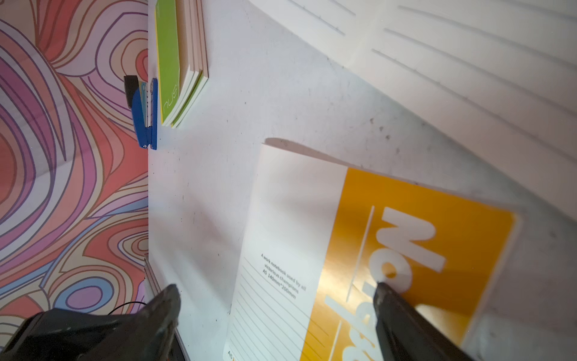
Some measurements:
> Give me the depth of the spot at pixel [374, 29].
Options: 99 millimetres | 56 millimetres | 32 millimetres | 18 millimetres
99 millimetres
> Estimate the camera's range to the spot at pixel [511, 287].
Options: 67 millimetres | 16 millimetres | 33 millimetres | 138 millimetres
67 millimetres
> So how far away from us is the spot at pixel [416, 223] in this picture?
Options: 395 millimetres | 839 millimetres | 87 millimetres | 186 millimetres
87 millimetres
